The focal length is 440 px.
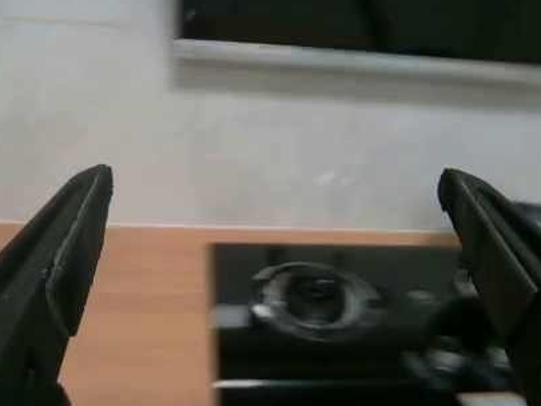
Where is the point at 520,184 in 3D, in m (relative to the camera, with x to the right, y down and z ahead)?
(0.566, -0.042, 1.026)

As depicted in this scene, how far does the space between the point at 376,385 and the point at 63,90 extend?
27.70 inches

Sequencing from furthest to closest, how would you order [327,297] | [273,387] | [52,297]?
[327,297] → [273,387] → [52,297]

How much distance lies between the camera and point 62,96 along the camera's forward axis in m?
0.77

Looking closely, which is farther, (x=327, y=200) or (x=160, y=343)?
(x=327, y=200)

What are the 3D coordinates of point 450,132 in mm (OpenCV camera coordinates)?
(374, -147, 930)

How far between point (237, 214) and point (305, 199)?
0.15m

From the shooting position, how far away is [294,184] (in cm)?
93.6

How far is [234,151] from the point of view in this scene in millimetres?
877

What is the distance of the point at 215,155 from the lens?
876 mm

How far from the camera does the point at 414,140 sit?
928 millimetres

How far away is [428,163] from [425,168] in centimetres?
1.3

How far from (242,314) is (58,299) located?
63.0 centimetres

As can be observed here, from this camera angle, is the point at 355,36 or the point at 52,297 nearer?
the point at 52,297

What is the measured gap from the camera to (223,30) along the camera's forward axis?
699mm

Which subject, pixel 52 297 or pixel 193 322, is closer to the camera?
pixel 52 297

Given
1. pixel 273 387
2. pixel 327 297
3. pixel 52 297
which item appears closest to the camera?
pixel 52 297

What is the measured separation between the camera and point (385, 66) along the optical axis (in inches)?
30.68

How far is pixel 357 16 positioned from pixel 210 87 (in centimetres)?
28.5

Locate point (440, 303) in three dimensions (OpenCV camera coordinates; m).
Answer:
(0.295, 0.176, 0.789)

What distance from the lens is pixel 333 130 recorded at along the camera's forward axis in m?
0.89

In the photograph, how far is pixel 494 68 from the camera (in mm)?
806

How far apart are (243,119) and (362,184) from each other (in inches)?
11.84
